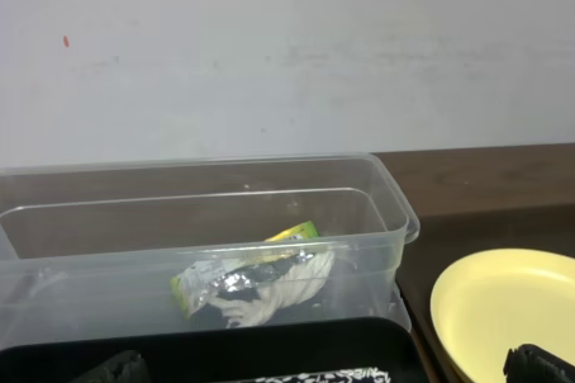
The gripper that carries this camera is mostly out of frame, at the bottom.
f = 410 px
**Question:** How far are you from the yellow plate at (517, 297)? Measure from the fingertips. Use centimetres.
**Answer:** 30.1

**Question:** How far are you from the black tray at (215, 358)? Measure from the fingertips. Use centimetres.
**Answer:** 19.0

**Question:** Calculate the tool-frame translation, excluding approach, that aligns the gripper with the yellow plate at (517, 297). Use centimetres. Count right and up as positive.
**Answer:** 16.3, -13.6

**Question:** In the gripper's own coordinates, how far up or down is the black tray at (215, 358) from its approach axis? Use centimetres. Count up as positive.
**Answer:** -12.1

